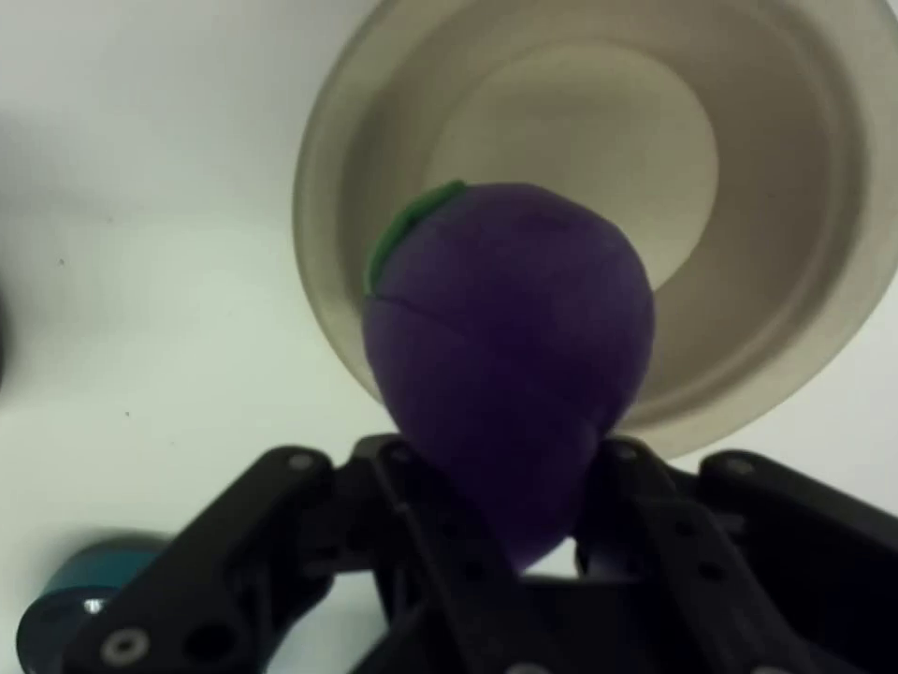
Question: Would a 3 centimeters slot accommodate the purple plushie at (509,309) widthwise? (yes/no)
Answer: No

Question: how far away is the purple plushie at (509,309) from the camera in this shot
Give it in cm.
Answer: 12.6 centimeters

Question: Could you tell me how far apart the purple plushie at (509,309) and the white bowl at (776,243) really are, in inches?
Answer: 4.3 inches

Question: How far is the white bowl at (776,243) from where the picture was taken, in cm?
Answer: 18.8 centimeters

